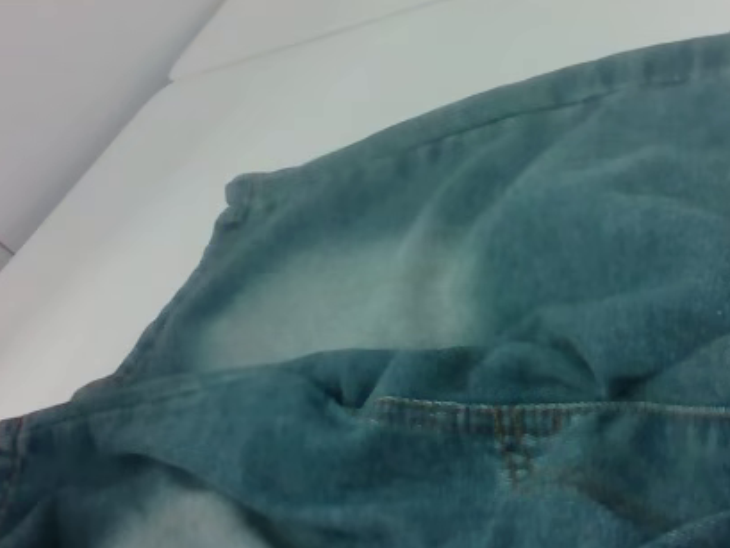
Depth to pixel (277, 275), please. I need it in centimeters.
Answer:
roughly 53.0 cm
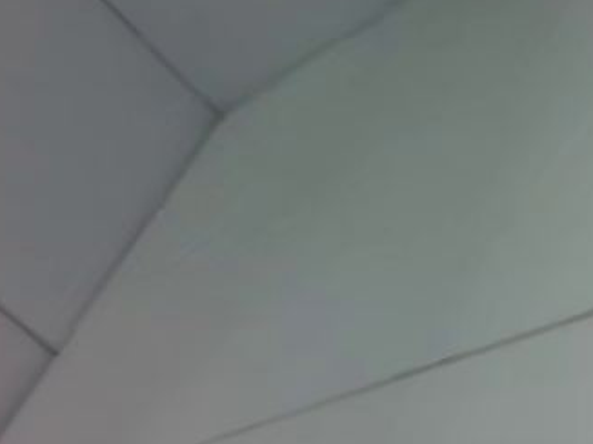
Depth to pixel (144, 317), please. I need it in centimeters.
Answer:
roughly 96.7 cm
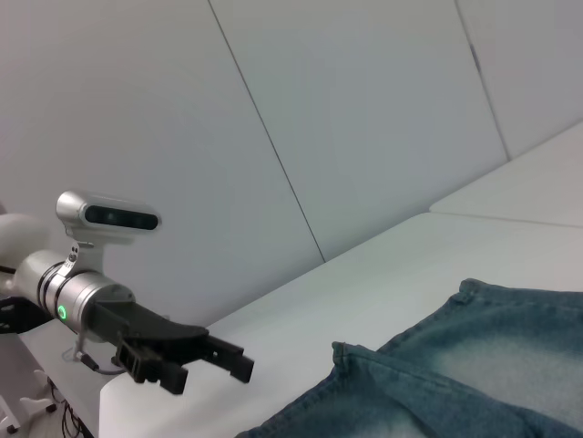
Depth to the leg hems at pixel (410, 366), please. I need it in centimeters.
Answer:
roughly 45.5 cm
